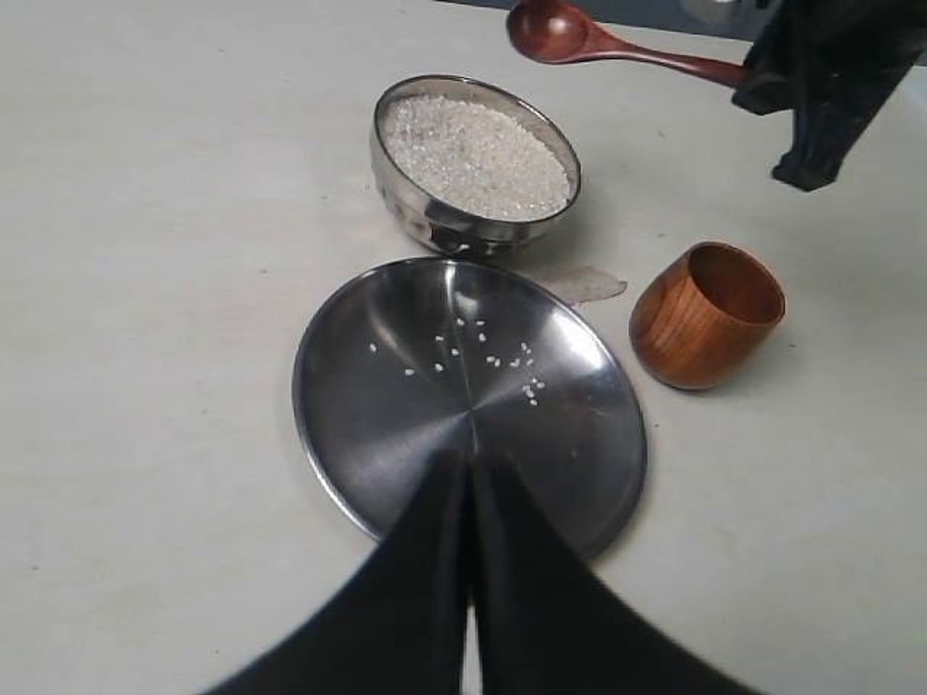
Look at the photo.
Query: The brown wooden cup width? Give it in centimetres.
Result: 9.8
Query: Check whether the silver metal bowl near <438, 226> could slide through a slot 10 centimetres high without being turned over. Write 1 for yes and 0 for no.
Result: 1
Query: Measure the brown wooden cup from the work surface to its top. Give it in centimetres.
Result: 7.5
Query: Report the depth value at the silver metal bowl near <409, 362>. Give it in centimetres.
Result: 40.9
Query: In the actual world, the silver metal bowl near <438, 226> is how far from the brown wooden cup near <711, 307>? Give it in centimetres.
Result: 16.8
